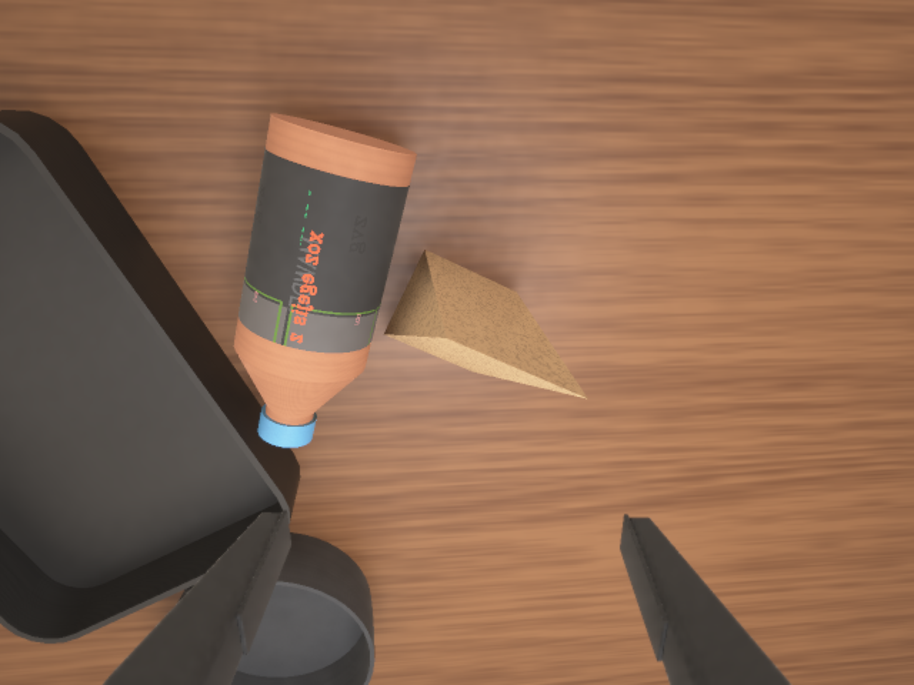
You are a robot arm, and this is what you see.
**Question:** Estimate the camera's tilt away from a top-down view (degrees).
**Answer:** Around 22 degrees.

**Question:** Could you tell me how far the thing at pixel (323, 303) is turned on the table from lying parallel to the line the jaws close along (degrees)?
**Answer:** Around 74 degrees.

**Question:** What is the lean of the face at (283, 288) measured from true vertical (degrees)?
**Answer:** Around 69 degrees.

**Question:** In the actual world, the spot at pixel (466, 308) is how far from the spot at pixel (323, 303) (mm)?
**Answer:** Around 67 millimeters.

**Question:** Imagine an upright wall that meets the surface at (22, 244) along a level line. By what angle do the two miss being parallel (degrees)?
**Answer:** Around 90 degrees.

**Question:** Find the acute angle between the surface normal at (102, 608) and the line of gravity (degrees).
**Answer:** Around 90 degrees.

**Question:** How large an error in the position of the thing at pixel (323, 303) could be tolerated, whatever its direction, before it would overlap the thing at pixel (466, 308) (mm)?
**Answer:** Around 11 millimeters.

